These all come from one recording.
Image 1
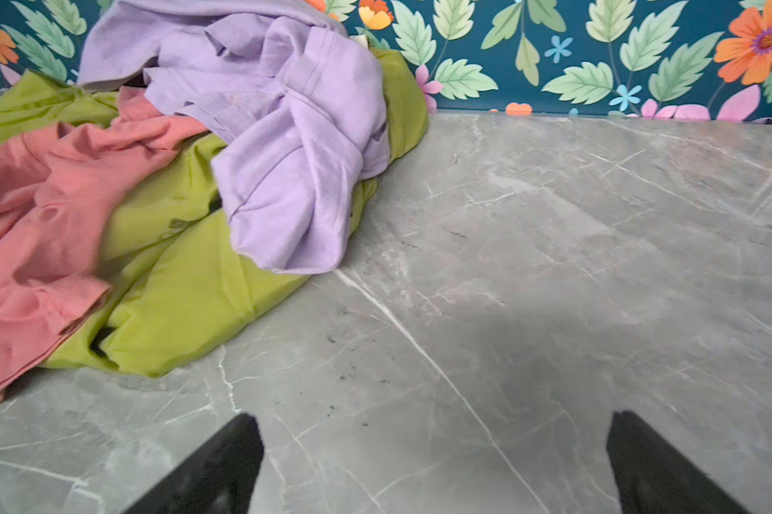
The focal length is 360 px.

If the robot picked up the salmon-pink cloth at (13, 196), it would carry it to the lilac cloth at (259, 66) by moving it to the right in the frame.
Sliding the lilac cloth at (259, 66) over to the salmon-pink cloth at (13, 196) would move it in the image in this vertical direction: down.
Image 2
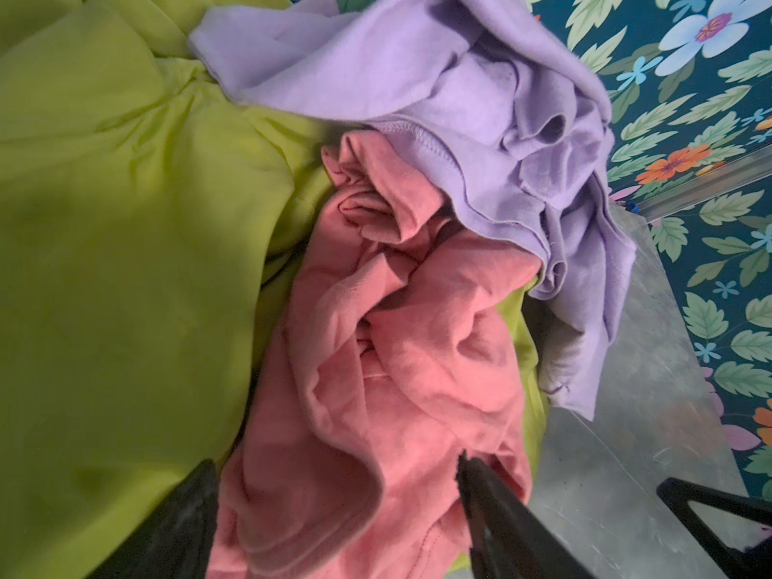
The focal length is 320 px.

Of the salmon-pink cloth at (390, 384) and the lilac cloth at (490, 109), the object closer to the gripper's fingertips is the salmon-pink cloth.
